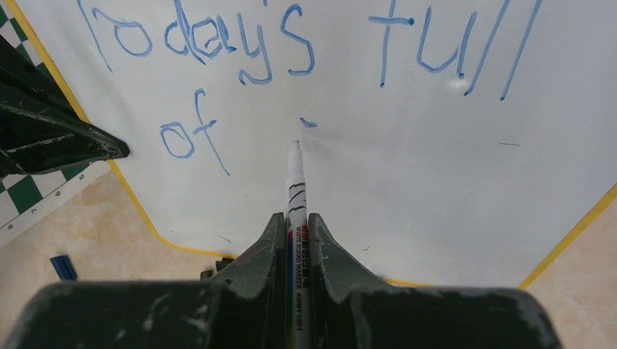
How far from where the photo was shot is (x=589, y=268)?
0.294 meters

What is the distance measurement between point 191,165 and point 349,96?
0.436 feet

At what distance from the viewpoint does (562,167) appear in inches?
6.89

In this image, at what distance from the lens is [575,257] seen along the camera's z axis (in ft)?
0.973

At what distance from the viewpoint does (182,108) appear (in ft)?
0.655

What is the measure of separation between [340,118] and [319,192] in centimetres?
6.6

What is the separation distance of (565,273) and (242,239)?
1.017 feet

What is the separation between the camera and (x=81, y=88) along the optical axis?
20.2 centimetres

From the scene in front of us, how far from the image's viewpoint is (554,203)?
7.63 inches

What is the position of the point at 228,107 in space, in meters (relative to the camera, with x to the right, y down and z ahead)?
(-0.049, -0.042, 0.192)

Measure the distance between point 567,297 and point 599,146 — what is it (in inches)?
8.24

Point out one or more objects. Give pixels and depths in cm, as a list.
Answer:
- marker [295,178]: 16.1 cm
- whiteboard [436,204]: 21.4 cm

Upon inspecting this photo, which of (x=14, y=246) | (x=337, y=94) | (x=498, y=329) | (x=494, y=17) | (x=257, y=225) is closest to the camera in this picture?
(x=498, y=329)

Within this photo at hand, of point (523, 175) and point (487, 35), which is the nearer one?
point (487, 35)

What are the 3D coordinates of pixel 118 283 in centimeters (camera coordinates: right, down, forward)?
(-2.1, 1.2, 3.4)

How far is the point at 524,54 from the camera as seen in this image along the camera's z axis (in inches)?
5.47

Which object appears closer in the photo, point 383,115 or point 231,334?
point 231,334

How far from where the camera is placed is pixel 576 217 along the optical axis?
0.197m
